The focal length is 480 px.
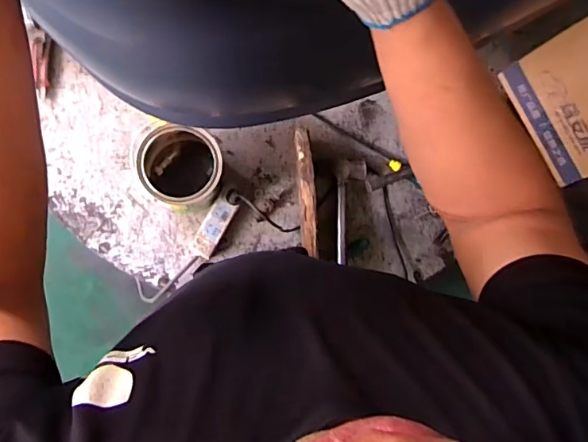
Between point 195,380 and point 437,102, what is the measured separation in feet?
0.844

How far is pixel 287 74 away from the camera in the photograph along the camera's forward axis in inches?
33.36

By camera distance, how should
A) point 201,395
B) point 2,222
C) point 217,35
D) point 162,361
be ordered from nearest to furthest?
point 201,395, point 162,361, point 2,222, point 217,35

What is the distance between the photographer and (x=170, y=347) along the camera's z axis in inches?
12.50

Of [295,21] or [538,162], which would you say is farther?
[295,21]

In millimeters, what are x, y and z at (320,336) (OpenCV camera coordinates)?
(17, 73, 304)

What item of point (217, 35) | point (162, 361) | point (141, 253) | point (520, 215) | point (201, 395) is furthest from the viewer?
point (141, 253)

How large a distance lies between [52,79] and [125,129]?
0.615 ft

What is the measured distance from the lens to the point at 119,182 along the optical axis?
1049 mm

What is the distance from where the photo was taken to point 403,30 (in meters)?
0.329

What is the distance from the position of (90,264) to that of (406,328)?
1.405 metres

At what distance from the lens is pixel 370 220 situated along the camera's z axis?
1.109 meters

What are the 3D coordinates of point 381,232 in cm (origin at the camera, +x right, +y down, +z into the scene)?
(19.9, 2.6, 111.1)

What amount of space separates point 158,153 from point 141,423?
842mm

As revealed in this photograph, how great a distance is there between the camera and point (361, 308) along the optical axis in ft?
1.083

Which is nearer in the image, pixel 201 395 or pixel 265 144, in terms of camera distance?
pixel 201 395

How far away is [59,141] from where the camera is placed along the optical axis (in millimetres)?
1039

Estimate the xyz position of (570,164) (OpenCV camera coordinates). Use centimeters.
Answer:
(61.1, -12.6, 107.3)

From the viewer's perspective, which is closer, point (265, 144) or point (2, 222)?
point (2, 222)

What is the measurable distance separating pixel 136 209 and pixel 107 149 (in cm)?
14.4

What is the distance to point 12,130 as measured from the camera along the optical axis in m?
0.328

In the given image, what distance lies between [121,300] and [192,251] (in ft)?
2.081

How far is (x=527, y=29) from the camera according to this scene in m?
1.171
